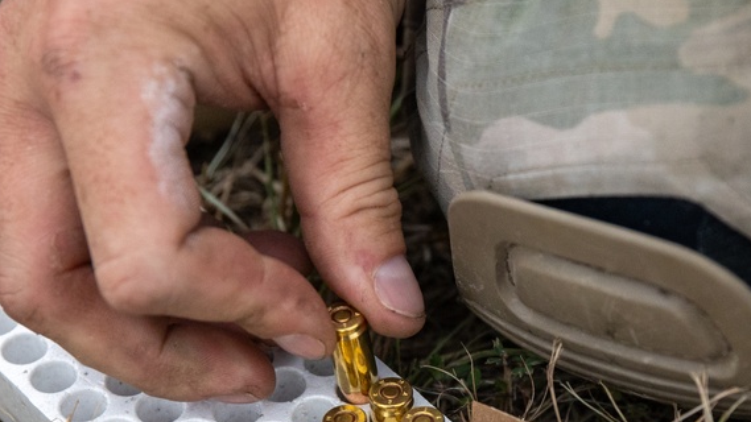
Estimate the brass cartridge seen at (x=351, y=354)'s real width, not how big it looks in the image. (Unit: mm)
roughly 9 millimeters
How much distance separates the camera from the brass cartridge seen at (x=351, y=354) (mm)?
The camera is 484 millimeters from the brass cartridge seen at (x=351, y=354).
